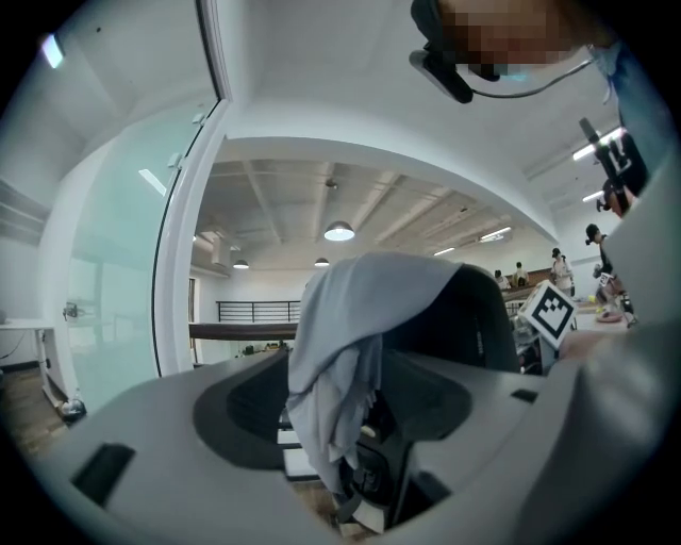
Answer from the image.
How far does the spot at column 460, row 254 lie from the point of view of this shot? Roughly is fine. 587 cm.
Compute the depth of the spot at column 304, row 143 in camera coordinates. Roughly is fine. Around 90 cm.
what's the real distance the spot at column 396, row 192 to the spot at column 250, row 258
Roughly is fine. Just about 549 cm.
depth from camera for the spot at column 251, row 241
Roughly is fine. The depth is 542 cm.
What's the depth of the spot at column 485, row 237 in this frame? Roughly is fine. I'd estimate 465 cm.
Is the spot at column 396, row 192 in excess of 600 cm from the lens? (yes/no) No
